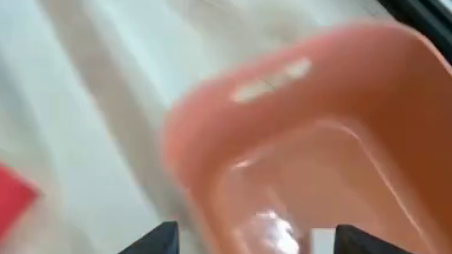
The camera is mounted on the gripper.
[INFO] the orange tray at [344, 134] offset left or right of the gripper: right 0.071 m
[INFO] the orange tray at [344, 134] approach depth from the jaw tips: 0.152 m
